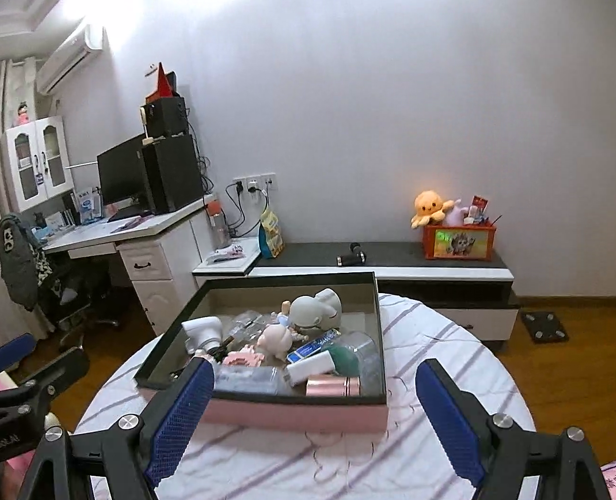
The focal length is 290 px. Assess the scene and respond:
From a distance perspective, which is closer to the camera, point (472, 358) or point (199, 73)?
point (472, 358)

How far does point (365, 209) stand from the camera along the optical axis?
1.436 metres

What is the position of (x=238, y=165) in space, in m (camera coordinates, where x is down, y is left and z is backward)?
(-0.457, 0.370, -1.498)

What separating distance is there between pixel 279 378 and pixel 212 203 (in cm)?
137.8

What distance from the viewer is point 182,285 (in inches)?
50.66

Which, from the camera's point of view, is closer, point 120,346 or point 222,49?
point 222,49

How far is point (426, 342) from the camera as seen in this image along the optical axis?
1.125 feet

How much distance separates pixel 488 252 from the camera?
1137 mm

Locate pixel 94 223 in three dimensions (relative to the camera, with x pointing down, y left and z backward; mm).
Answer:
(-242, 1544, -1719)

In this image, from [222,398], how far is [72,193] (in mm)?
2585

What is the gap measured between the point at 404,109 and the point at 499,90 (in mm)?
507

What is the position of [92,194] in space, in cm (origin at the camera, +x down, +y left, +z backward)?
(-48.7, 166.9, -180.6)

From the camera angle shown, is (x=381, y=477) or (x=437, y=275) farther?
(x=437, y=275)

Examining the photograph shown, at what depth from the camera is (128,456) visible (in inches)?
1.97

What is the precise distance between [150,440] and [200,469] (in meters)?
0.233

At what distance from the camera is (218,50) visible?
1.253 m

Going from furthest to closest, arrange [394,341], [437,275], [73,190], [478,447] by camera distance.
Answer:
[73,190], [437,275], [394,341], [478,447]

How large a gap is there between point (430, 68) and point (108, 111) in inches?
77.95

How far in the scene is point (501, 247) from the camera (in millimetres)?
1312

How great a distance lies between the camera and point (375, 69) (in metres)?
1.153

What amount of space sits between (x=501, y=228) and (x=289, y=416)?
1477mm

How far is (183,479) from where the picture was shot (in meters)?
0.200

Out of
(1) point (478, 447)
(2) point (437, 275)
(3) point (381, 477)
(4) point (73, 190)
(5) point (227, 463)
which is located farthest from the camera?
(4) point (73, 190)
